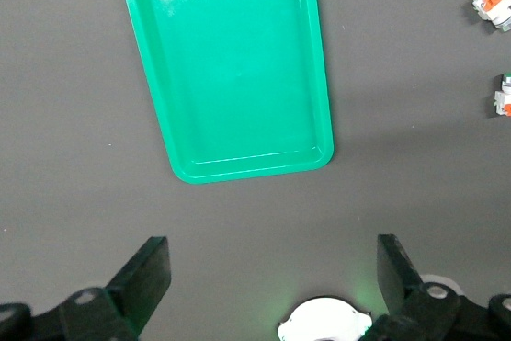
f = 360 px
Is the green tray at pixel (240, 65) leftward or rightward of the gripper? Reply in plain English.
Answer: Going by the photo, left.
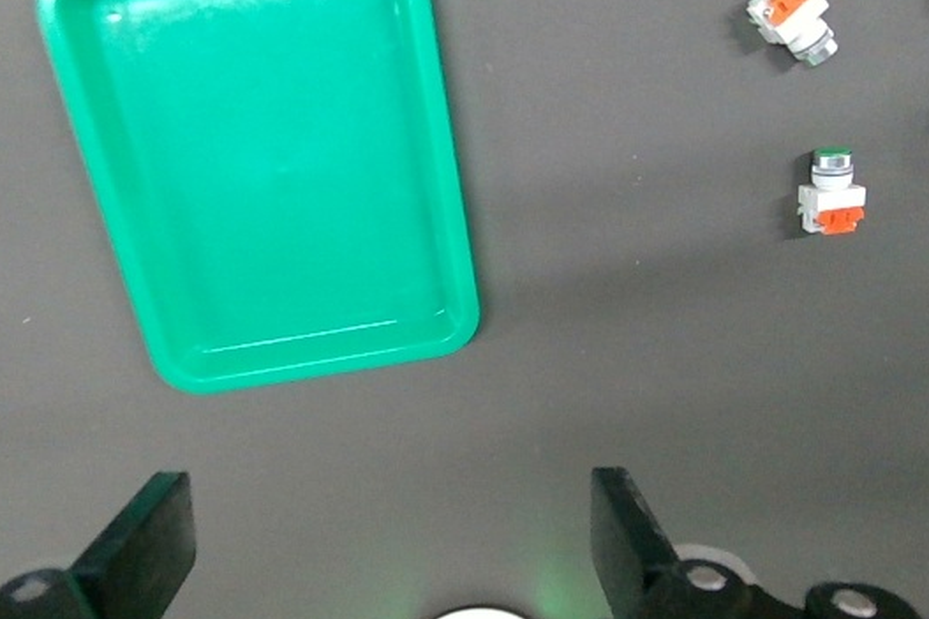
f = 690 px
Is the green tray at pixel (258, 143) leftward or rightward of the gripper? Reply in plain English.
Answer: Going by the photo, left.
